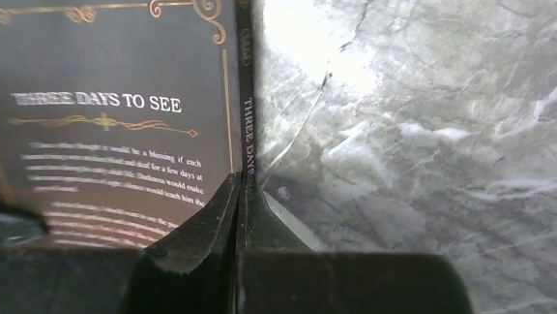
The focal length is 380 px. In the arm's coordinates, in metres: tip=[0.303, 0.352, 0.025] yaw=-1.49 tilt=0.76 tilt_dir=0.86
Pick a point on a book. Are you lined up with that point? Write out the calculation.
Book: pixel (104, 95)
Spot straight below the gripper: (256, 174)
Error right in the image ≈ -0.063 m
Error up in the image ≈ 0.029 m
Image right, in the arm's axes = (cos(yaw), sin(yaw)) = (cos(-1.49), sin(-1.49)) = (0.081, -0.997)
Image up, in the arm's axes = (-sin(yaw), cos(yaw)) = (0.997, 0.081)
Move = error right · image right + error up · image up = -0.063 · (0.081, -0.997) + 0.029 · (0.997, 0.081) = (0.024, 0.065) m
Goal = tip + move = (0.303, 0.352) + (0.024, 0.065) = (0.327, 0.417) m
Distance to move = √(0.024² + 0.065²) = 0.069 m
Lined up (within 0.02 m)? 0.069 ≥ 0.02, so no
